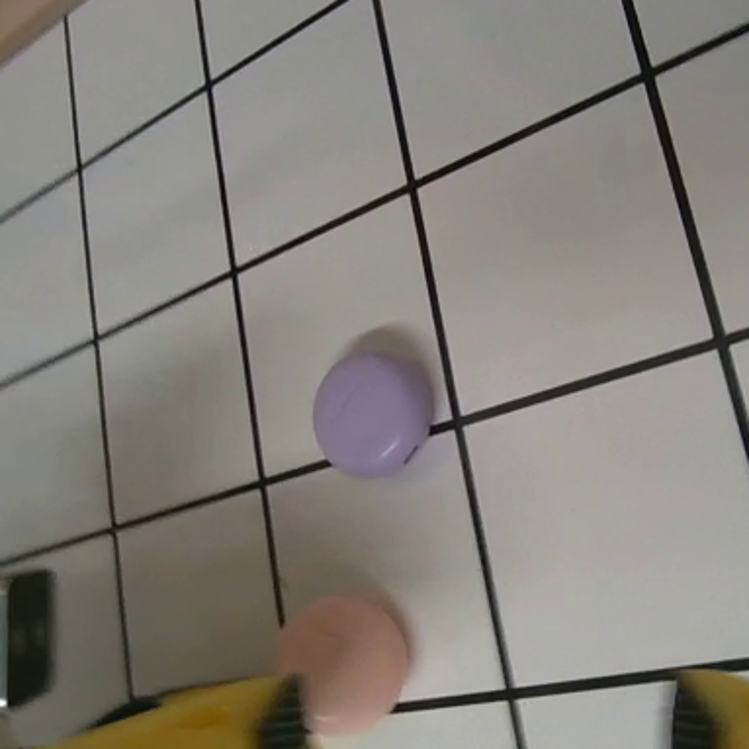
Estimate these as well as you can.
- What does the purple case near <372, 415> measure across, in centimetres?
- 4.8 cm
